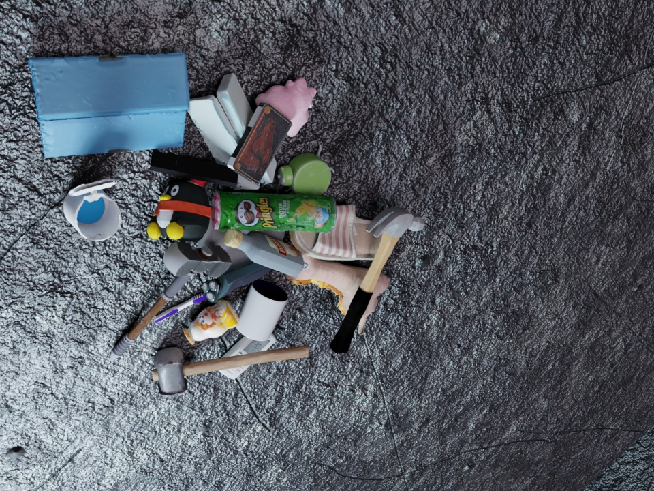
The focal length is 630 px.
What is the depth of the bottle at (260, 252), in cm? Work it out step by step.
Edge pixels: (224, 233), (305, 267)
True size across the line of sight ~ 16.5 cm
Apparent size = sqrt((305 - 224)**2 + (267 - 233)**2) = 88 px
Distance = focal length * true size / apparent size = 630 * 16.5 / 88 = 118.1 cm
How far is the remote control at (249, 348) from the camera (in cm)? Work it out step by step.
Edge pixels: (225, 376), (271, 334)
True size across the line of sight ~ 13.4 cm
Apparent size = sqrt((271 - 225)**2 + (376 - 334)**2) = 62 px
Distance = focal length * true size / apparent size = 630 * 13.4 / 62 = 136.2 cm
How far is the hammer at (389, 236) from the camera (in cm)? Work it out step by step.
Edge pixels: (410, 213), (329, 346)
True size across the line of sight ~ 31.7 cm
Apparent size = sqrt((410 - 329)**2 + (346 - 213)**2) = 156 px
Distance = focal length * true size / apparent size = 630 * 31.7 / 156 = 128.0 cm
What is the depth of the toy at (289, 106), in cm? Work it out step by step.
Edge pixels: (259, 94), (297, 133)
True size across the line of sight ~ 9.5 cm
Apparent size = sqrt((297 - 259)**2 + (133 - 94)**2) = 54 px
Distance = focal length * true size / apparent size = 630 * 9.5 / 54 = 110.8 cm
